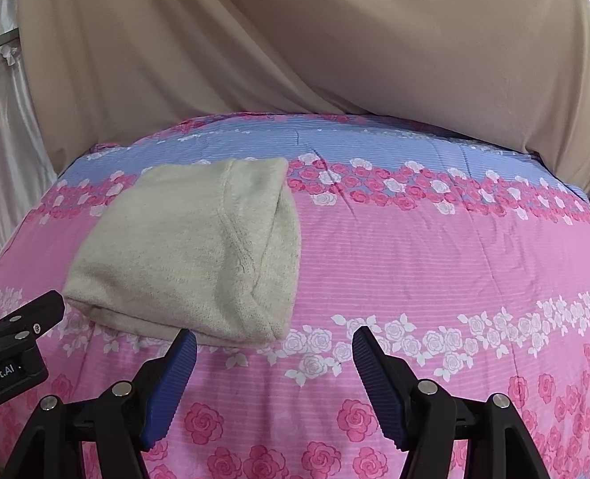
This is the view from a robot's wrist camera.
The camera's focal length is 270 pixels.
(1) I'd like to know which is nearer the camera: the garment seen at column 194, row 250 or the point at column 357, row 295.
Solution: garment seen at column 194, row 250
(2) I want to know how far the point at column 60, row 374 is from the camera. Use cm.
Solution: 19.2
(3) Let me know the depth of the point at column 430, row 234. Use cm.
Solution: 33.4
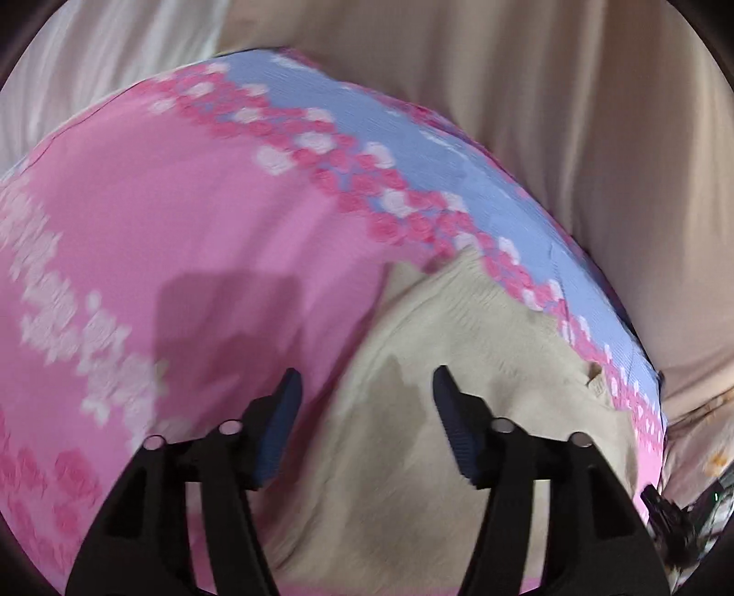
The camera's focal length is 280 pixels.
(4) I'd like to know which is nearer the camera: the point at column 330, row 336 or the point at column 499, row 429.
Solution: point at column 499, row 429
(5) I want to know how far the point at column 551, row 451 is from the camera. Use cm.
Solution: 6.6
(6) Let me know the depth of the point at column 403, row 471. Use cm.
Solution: 13.4
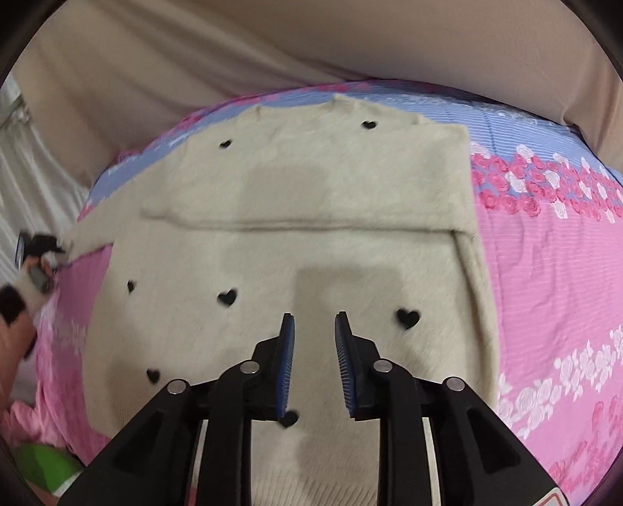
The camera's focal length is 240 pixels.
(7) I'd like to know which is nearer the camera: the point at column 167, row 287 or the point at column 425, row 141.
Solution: point at column 167, row 287
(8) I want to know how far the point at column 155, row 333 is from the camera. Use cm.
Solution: 22.9
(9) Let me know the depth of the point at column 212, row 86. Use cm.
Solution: 44.0
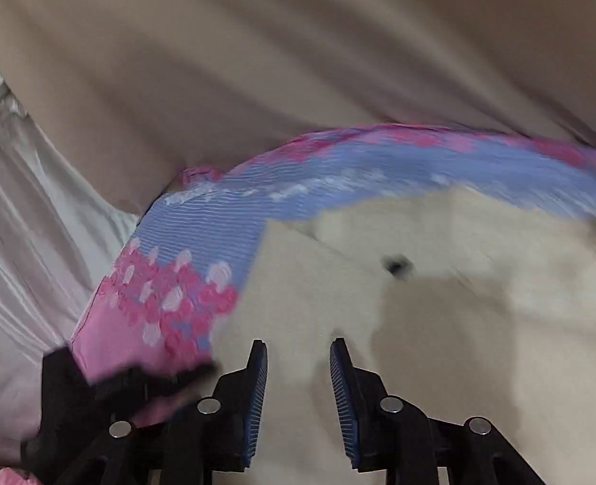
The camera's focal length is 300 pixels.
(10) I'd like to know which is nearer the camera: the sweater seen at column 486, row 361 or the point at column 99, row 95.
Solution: sweater seen at column 486, row 361
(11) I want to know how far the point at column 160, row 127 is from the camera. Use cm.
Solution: 46.4
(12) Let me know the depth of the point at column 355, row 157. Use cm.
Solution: 37.4
